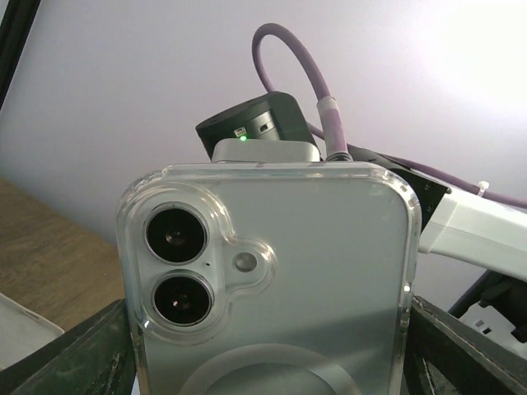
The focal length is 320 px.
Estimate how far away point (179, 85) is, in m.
0.60
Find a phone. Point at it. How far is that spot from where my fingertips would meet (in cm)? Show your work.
Where the fingertips would meet: pixel (268, 317), depth ≈ 9.5 cm
Phone: pixel (268, 271), depth ≈ 7.6 cm
Ahead = object depth − fingertip depth = 7.6 − 9.5 = -1.9 cm
Right of the fingertips ≈ 0.0 cm
Down from the fingertips ≈ -1.8 cm
Distance = √(ahead² + right² + down²) = √((-1.9)² + 0.0² + (-1.8)²) = 2.6 cm
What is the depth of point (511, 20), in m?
0.52
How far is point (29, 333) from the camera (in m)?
0.39
